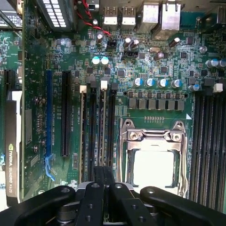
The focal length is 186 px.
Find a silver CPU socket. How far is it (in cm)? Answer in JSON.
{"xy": [153, 155], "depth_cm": 19.8}
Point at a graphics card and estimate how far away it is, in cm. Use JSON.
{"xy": [13, 146], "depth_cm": 13.4}
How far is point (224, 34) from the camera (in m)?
0.198
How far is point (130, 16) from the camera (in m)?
0.180
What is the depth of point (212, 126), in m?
0.201
